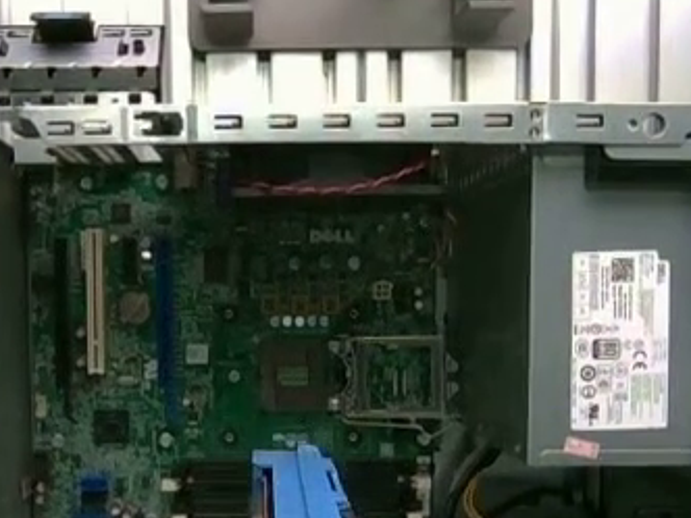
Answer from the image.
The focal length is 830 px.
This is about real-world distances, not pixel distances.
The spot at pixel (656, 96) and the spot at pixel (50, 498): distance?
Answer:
roughly 446 millimeters
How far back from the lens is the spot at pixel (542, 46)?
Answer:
roughly 535 millimeters
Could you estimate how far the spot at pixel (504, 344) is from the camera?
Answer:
roughly 398 millimeters
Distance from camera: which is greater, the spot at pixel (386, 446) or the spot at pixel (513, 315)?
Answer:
the spot at pixel (386, 446)
